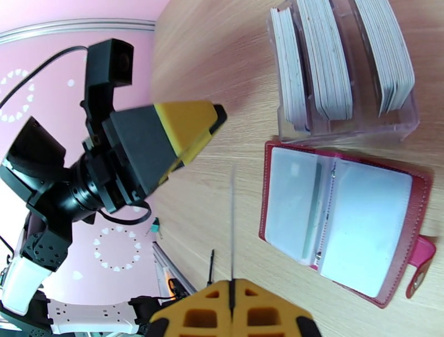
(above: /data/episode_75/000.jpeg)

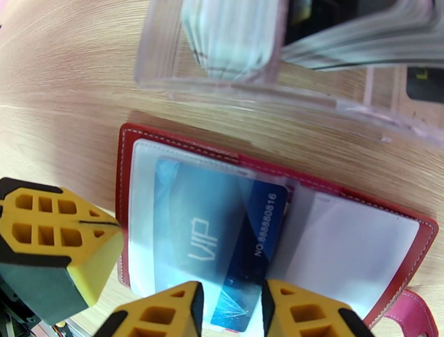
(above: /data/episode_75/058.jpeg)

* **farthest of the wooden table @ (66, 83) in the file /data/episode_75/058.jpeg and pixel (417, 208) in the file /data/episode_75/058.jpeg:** The wooden table @ (66, 83) in the file /data/episode_75/058.jpeg.
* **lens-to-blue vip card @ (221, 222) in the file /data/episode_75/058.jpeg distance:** 9.0 cm.
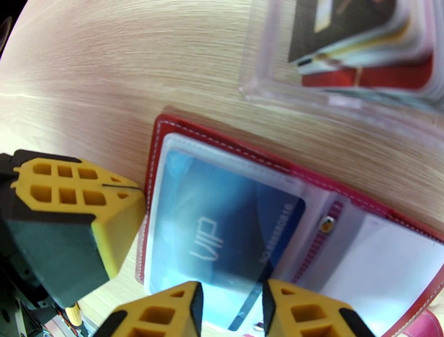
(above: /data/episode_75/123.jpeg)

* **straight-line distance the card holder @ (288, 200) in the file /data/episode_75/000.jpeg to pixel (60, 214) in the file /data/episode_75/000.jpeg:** 23.5 cm.
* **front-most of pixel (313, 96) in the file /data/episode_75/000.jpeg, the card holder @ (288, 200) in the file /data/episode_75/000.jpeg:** Pixel (313, 96) in the file /data/episode_75/000.jpeg.
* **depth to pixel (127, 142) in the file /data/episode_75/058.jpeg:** 10.0 cm.
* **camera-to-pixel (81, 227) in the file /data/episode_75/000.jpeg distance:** 59.8 cm.
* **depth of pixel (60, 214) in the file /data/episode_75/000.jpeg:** 19.6 cm.
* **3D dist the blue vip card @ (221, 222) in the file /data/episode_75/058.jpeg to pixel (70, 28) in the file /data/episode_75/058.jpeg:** 16.3 cm.
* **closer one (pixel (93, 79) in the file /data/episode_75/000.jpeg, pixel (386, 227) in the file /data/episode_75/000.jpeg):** Pixel (386, 227) in the file /data/episode_75/000.jpeg.
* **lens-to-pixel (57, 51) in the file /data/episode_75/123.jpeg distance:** 11.4 cm.
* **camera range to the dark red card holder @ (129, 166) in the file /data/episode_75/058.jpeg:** 10.1 cm.
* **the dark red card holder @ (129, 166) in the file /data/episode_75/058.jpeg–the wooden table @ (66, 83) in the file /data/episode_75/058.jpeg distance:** 8.3 cm.
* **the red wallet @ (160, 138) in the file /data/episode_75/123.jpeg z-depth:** 9.6 cm.
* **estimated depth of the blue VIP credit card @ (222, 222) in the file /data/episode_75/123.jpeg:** 9.0 cm.
